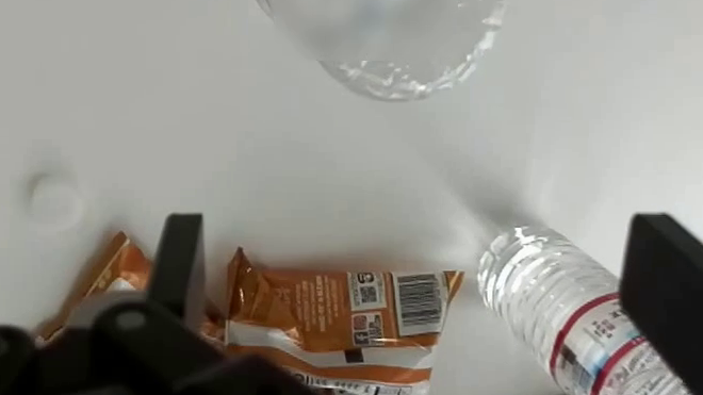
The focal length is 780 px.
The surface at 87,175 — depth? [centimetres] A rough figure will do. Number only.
41
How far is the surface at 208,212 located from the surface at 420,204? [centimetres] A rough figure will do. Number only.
13
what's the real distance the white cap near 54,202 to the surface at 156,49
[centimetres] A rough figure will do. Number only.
10
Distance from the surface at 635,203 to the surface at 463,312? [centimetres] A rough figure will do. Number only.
13
